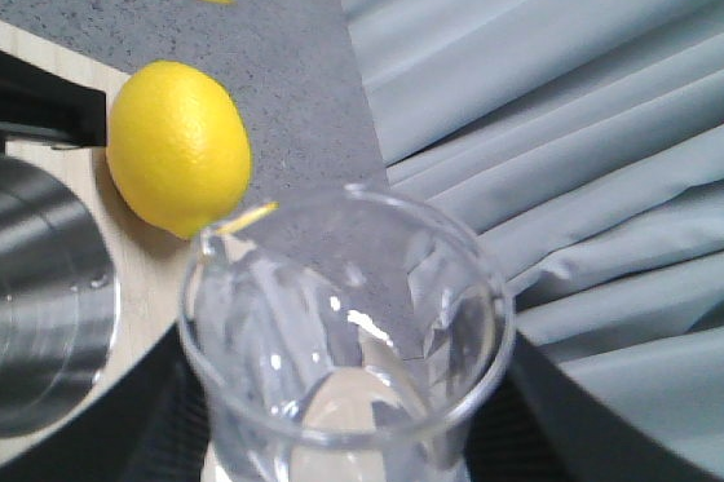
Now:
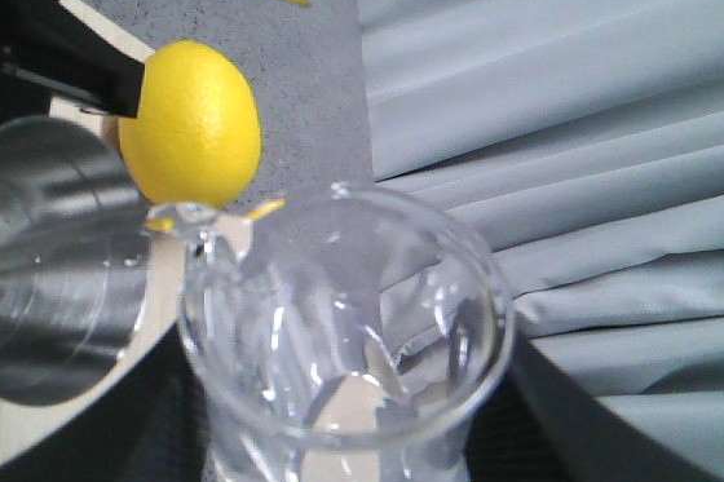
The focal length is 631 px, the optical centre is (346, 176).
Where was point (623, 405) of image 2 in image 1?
[669, 347]
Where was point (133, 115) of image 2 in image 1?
[103, 143]
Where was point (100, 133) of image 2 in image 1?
[90, 167]
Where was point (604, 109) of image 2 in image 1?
[602, 53]
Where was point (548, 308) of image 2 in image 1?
[578, 262]
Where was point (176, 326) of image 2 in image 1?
on the gripper
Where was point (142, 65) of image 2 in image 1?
[103, 93]
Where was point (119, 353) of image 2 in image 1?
[95, 376]
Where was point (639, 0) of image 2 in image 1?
out of view
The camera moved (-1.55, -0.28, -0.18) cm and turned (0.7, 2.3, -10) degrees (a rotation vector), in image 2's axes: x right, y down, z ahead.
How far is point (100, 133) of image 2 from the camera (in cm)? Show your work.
Same point in image 1: (90, 167)
Lens distortion: small
Corrected for the turn = (90, 167) rotated by (-0.7, -2.3, 10) degrees = (65, 127)
Parallax in x = 65 - 100 = -35 px
Pixels from centre = 65 - 346 = -281 px
Depth = (focal length * move right - pixels from centre * move ahead) / parallax = (631 * (-1.55) - (-281) * (-0.18)) / (-35) = (-978.05 - 50.58) / (-35) = -1028.63 / (-35) = 29.4 cm
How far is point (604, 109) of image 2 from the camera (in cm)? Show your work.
Same point in image 1: (602, 53)
Lens distortion: small
Corrected for the turn = (602, 53) rotated by (-0.7, -2.3, 10) degrees = (589, 106)
Parallax in x = 589 - 604 = -15 px
Pixels from centre = 589 - 346 = 243 px
Depth = (focal length * move right - pixels from centre * move ahead) / parallax = (631 * (-1.55) - 243 * (-0.18)) / (-15) = (-978.05 - (-43.74)) / (-15) = -934.31 / (-15) = 62.3 cm
